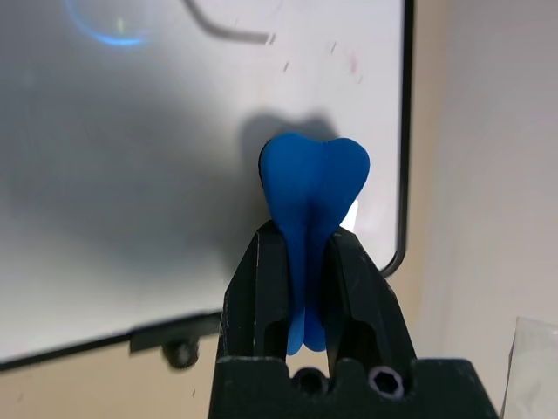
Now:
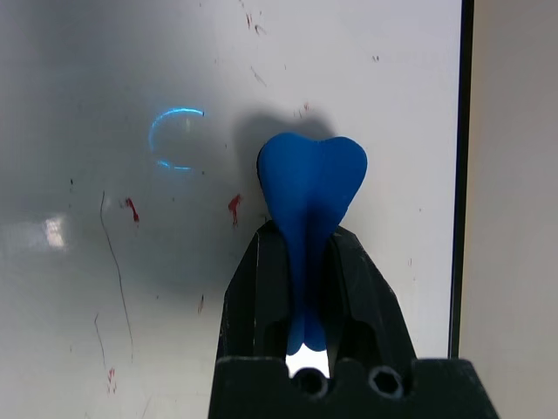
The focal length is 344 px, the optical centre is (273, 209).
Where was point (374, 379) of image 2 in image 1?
on the gripper
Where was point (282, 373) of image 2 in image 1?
on the gripper
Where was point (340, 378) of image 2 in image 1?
on the gripper
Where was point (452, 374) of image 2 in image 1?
on the gripper
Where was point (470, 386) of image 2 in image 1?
on the gripper
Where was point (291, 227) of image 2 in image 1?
moved
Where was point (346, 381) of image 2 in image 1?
on the gripper
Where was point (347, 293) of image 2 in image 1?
on the gripper
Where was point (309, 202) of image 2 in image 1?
moved
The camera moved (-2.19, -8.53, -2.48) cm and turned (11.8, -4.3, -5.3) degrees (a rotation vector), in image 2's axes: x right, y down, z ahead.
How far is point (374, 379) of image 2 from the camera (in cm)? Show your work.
In image 1: it moves with the camera, so can't triangulate
Estimated depth ≈ 6.3 cm
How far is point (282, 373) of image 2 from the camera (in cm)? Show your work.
In image 1: it moves with the camera, so can't triangulate
Estimated depth ≈ 6.2 cm
